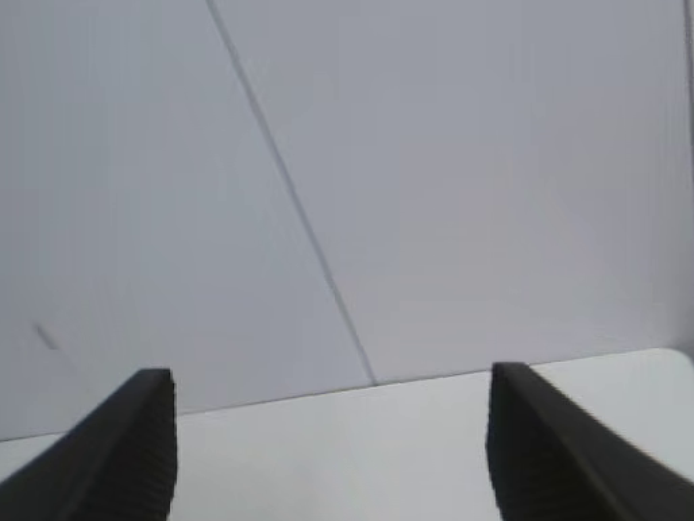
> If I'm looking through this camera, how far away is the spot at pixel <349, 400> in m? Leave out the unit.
0.800
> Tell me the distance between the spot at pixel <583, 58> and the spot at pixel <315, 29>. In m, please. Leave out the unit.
0.199
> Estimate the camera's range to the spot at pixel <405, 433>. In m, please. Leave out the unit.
0.745
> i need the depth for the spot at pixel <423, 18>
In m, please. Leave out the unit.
0.501
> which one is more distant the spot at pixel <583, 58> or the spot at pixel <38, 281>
spot at pixel <38, 281>
